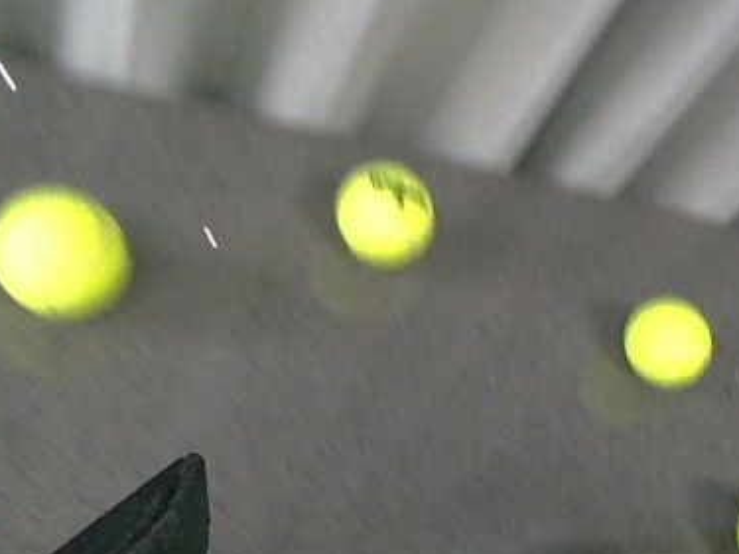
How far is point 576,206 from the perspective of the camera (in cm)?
73.1

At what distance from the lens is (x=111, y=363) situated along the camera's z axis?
1.470ft

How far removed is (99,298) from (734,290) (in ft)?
1.890

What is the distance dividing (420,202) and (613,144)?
0.233 m

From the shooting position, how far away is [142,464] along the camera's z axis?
0.416m

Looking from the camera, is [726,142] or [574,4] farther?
[726,142]

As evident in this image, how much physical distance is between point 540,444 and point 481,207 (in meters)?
0.231

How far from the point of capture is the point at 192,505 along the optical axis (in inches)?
3.83

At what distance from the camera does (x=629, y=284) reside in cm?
67.9

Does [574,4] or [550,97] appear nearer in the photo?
[574,4]

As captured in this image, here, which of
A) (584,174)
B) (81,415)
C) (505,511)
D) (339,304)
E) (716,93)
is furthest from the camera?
(584,174)

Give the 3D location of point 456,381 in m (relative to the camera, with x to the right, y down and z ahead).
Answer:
(0.060, 0.072, 0.535)

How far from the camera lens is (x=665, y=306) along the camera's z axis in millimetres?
586

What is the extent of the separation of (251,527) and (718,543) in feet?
1.085

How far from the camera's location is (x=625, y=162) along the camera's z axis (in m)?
0.700

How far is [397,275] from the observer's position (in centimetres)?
58.2

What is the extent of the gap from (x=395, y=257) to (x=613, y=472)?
215 mm

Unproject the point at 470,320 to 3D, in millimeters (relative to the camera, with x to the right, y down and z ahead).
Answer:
(75, 32, 579)

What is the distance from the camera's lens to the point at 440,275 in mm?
600

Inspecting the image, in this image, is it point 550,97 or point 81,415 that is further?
point 550,97

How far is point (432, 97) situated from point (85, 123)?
0.258 m

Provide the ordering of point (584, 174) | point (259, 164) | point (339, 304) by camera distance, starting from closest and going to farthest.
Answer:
point (339, 304), point (259, 164), point (584, 174)

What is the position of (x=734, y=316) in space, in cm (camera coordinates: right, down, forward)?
(34.0, 3.6, 70.3)
